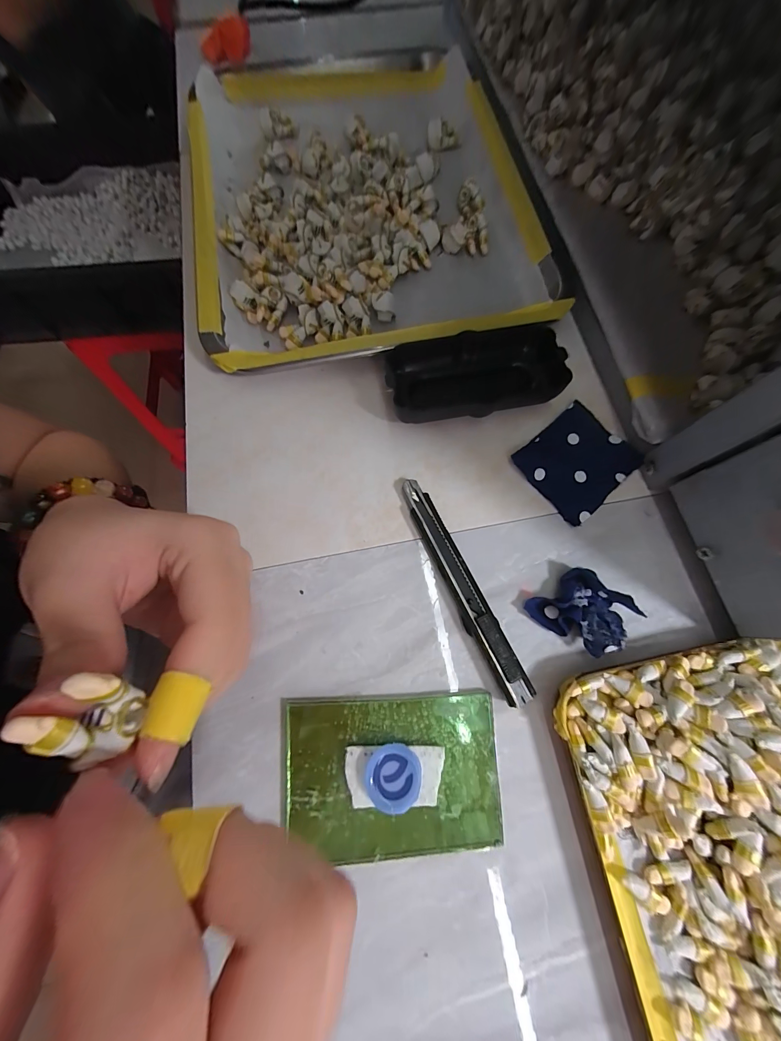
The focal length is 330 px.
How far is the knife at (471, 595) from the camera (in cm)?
18.8
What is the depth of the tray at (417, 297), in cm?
26.2
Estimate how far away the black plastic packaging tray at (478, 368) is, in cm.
21.8
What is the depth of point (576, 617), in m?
0.17
